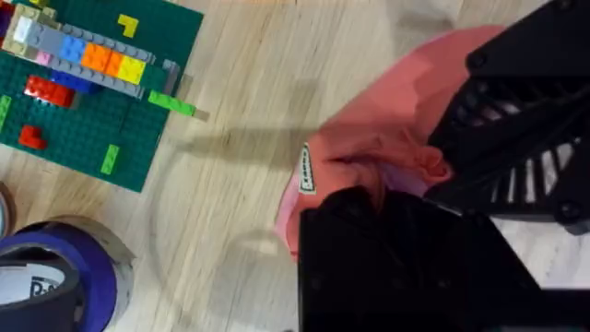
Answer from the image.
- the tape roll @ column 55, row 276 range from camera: 231 mm
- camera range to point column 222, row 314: 281 mm
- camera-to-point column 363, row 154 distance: 194 mm
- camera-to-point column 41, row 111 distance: 283 mm
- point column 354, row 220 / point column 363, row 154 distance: 51 mm
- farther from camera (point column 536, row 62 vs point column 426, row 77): point column 426, row 77
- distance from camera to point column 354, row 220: 157 mm
